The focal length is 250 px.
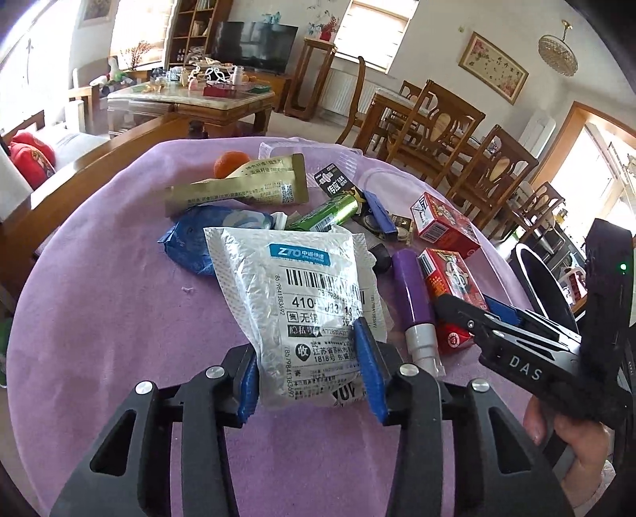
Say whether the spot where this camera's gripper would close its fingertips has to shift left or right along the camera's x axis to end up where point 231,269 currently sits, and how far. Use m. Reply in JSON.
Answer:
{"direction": "left", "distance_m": 0.035}

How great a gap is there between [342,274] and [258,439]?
9.6 centimetres

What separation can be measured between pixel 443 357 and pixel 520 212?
3035 millimetres

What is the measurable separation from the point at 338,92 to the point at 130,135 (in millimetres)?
2984

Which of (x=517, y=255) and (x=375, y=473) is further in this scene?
(x=517, y=255)

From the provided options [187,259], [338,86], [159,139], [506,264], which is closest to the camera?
[187,259]

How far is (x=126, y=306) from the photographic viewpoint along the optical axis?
4.62 inches

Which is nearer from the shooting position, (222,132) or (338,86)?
(222,132)

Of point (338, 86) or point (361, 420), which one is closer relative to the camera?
point (361, 420)

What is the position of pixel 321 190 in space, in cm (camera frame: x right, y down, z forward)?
(1.0, -8.1, 25.6)

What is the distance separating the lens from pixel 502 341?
0.304 feet

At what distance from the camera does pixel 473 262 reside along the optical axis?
0.867 ft

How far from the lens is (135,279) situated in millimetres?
130

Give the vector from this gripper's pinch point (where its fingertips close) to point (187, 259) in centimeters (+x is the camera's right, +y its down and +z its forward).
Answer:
(-8.2, -3.9, 1.6)

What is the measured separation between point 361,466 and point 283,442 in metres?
0.047

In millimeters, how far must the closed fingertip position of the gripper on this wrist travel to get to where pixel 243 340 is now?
40

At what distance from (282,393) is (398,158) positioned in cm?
175.6

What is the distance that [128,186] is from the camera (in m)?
0.170

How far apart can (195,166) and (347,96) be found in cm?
329.8

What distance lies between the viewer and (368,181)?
1.003 feet

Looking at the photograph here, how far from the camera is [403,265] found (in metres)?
0.188

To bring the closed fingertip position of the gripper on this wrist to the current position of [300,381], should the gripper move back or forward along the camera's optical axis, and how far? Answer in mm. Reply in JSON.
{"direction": "back", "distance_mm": 35}

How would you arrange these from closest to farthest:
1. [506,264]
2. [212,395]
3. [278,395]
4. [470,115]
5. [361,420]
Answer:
[212,395]
[278,395]
[361,420]
[506,264]
[470,115]

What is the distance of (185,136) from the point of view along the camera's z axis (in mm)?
761

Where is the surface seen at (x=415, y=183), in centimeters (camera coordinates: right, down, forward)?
(16.1, -13.0, 34.8)

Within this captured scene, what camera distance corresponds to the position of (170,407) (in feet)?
0.198

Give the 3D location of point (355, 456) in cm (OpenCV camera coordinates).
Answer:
(2.4, 10.5, 10.4)
